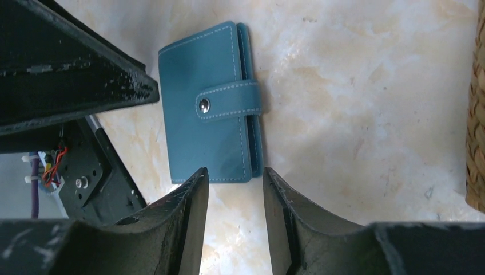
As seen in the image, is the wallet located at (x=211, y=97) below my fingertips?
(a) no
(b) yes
(a)
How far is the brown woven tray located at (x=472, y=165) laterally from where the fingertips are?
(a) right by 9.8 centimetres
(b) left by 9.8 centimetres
(a)
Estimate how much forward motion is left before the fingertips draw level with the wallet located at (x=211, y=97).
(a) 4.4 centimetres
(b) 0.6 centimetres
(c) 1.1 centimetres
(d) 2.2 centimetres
(a)
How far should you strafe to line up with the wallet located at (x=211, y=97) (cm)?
Left by 1.6 centimetres.
